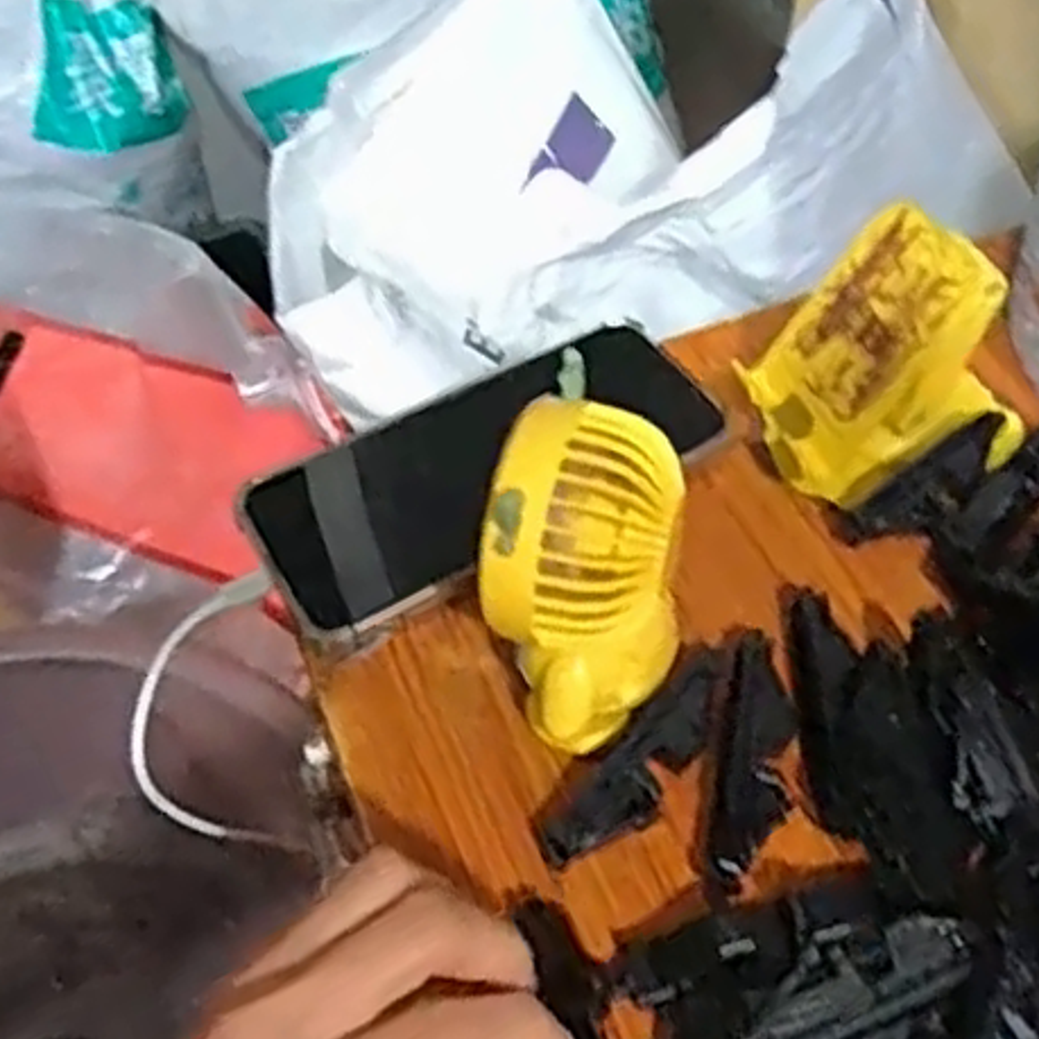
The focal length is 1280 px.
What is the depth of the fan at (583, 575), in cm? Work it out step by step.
Edge pixels: (588, 398), (570, 757)
Actual size ≈ 10.0 cm
Size in the image = √((588 − 570)² + (757 − 398)²) = 359 px
Distance = focal length × actual size / size in the image = 1280 × 10.0 / 359 = 35.7 cm
